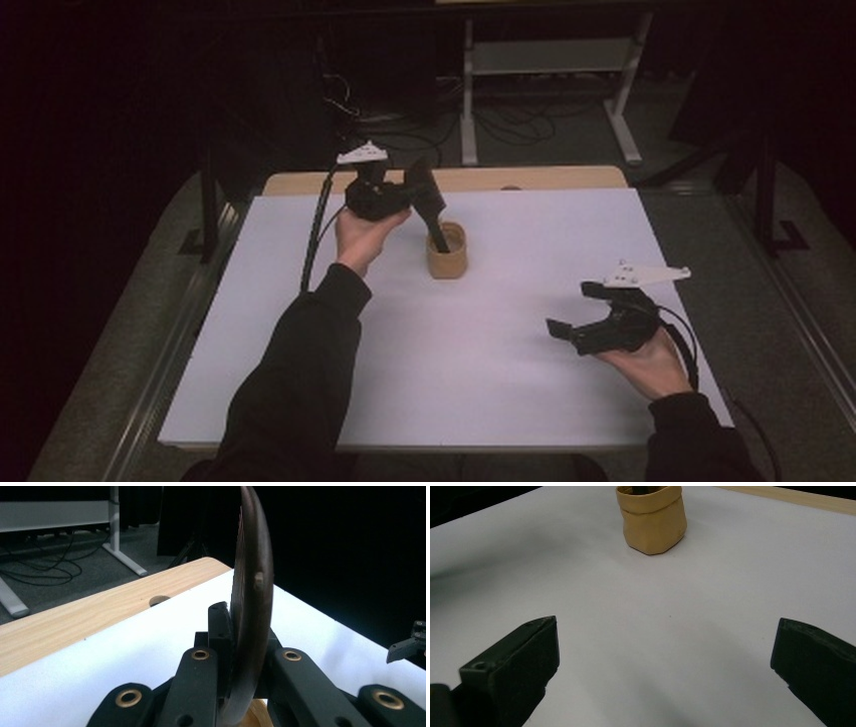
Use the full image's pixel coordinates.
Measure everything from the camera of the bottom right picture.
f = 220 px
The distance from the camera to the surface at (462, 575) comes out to 325 millimetres.
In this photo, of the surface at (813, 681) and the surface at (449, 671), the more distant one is the surface at (449, 671).
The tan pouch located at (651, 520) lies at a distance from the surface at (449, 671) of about 258 millimetres.
